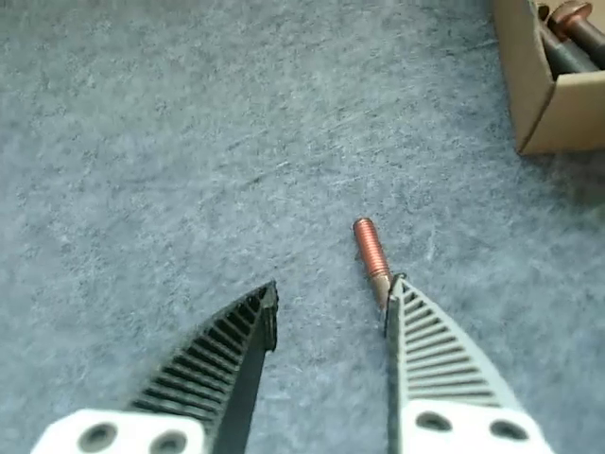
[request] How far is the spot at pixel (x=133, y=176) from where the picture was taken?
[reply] About 24.5 centimeters from the camera.
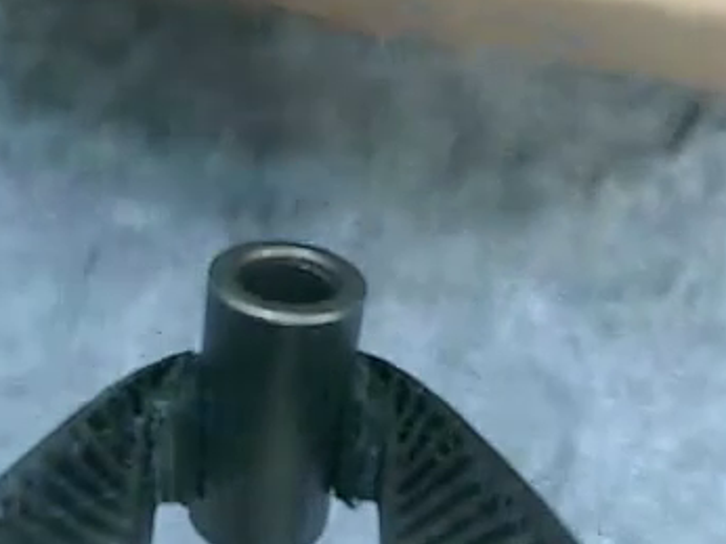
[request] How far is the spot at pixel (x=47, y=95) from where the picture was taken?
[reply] About 17.7 centimeters from the camera.
